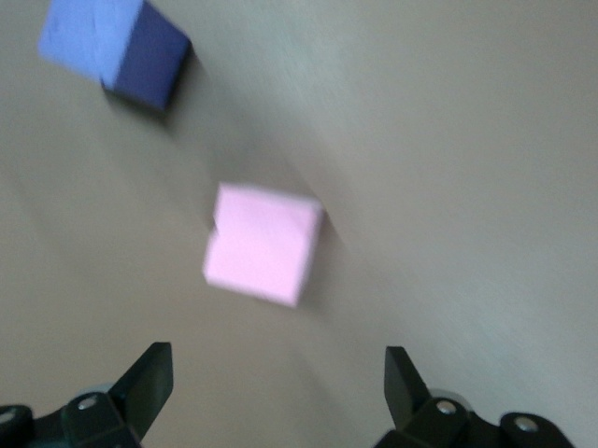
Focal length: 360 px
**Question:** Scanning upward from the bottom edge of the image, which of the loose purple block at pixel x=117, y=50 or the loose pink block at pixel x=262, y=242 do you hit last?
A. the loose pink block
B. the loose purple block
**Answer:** B.

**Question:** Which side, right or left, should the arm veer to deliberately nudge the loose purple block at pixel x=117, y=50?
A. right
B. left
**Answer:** B.

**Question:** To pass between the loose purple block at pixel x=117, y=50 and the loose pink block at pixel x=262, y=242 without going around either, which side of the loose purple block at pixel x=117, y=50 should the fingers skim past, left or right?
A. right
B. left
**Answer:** A.

